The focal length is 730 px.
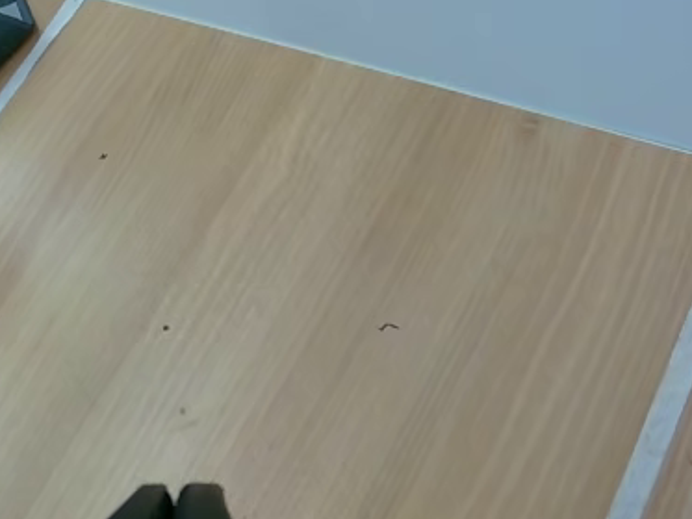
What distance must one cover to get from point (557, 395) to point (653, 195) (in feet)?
0.38

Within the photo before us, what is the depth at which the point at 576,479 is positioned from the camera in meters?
0.32

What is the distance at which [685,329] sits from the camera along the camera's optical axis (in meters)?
0.35

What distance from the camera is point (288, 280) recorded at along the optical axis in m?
0.39

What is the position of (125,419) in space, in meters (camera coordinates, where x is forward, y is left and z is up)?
(0.361, 0.115, -0.084)

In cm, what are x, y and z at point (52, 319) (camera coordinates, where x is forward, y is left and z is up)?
(39.5, 16.7, -3.4)

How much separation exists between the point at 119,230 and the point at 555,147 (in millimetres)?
247

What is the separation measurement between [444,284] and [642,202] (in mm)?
106

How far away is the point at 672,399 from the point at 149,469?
0.25m

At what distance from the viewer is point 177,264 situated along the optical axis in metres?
0.40

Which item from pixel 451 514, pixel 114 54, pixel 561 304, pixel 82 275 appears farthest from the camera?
pixel 114 54

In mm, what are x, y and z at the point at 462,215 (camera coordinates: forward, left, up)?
(392, -60, 22)

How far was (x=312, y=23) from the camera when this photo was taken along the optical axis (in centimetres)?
43.9

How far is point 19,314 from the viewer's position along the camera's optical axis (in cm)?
39.9

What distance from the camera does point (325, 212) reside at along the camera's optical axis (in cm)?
40.5

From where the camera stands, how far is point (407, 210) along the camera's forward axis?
0.40 metres

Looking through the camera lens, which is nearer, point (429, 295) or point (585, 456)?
point (585, 456)

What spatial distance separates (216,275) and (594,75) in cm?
21.6

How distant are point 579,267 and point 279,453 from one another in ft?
0.57

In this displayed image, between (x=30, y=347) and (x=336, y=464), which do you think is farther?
(x=30, y=347)

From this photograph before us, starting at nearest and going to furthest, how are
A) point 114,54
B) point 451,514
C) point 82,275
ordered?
1. point 451,514
2. point 82,275
3. point 114,54

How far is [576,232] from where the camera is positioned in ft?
1.24
